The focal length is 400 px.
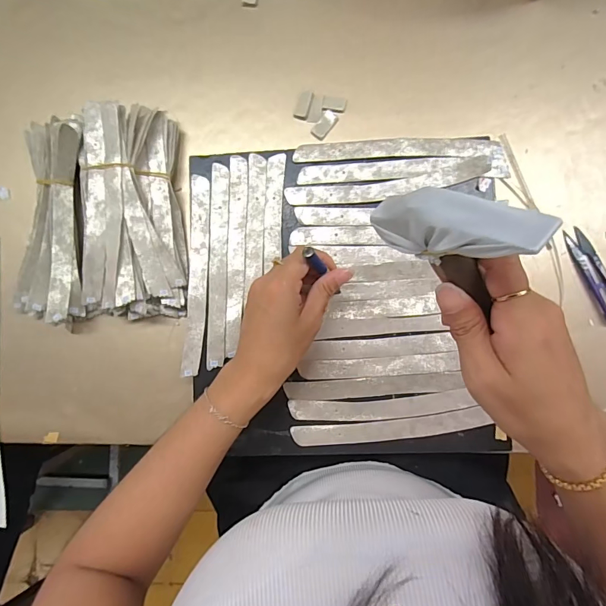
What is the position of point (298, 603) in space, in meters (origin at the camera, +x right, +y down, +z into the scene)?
(-0.002, 0.149, 0.198)

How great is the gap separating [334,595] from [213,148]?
403 mm

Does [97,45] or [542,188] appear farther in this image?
[97,45]

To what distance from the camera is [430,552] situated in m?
0.21

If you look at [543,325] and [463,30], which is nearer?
[543,325]

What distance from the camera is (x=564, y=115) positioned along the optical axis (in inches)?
16.20

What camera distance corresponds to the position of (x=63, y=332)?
1.393 feet

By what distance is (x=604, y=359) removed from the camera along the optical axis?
396mm

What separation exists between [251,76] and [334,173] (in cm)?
15.2

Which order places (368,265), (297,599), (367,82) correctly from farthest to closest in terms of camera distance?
1. (367,82)
2. (368,265)
3. (297,599)

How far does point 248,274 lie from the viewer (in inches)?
15.56

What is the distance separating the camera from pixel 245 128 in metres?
0.43

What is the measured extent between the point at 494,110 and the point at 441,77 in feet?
0.22

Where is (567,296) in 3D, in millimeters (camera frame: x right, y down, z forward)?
(265, -6, 399)

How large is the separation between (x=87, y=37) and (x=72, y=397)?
0.40 m

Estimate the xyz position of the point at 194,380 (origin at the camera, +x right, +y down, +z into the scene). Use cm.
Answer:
(-10.7, 7.7, 39.4)

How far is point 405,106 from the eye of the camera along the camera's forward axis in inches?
16.61

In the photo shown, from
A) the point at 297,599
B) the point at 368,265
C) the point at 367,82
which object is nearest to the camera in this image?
the point at 297,599

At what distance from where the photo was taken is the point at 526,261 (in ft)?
1.34

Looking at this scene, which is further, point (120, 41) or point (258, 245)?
point (120, 41)

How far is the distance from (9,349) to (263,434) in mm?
290

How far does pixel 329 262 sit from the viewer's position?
34.3 cm

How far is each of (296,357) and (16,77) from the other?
452 mm
